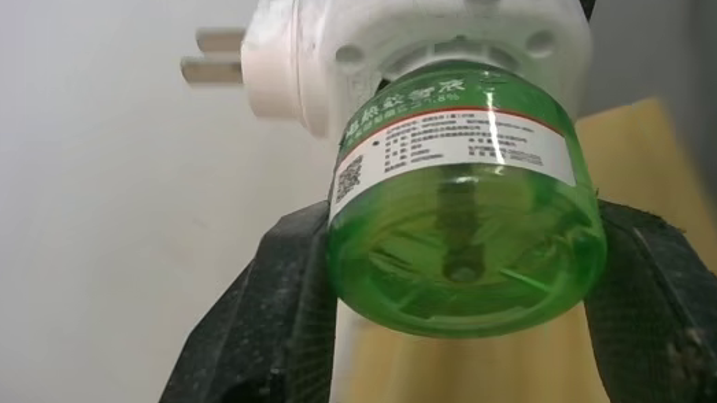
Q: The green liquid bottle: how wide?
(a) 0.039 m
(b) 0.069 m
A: a
